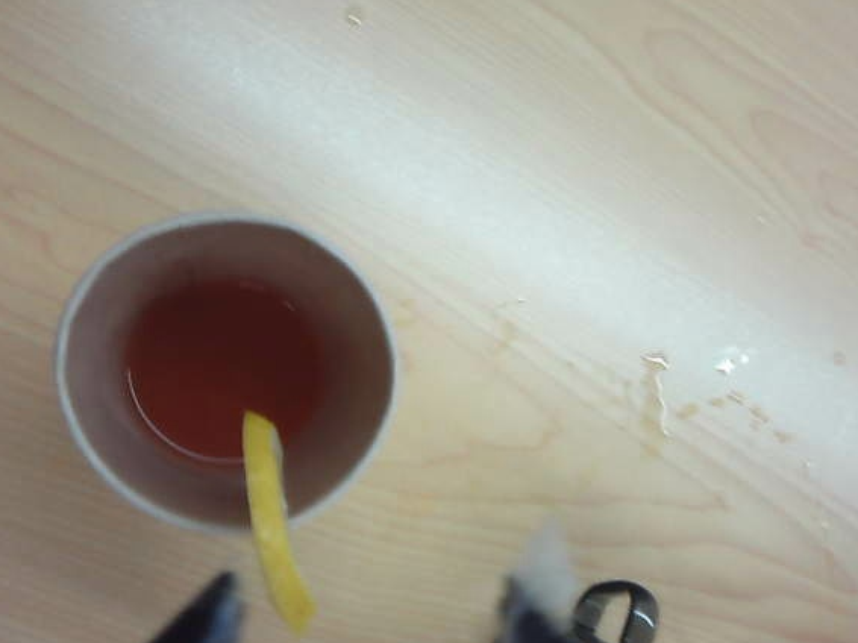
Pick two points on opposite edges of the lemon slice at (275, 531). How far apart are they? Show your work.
Actual size ≈ 4.8 cm
Edge pixels: (250, 411), (297, 633)
Size in pixels = √((297 − 250)² + (633 − 411)²) = 227 px
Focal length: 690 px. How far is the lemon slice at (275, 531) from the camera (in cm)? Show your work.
Distance from the camera = focal length × actual size ÷ size in pixels = 690 × 4.8 ÷ 227 = 14.6 cm
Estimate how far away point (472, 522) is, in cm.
27.5
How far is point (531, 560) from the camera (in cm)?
28.2
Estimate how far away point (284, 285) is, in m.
0.21
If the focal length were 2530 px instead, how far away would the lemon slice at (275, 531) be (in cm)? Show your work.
Distance from the camera = focal length × actual size ÷ size in pixels = 2530 × 4.8 ÷ 227 = 53.5 cm
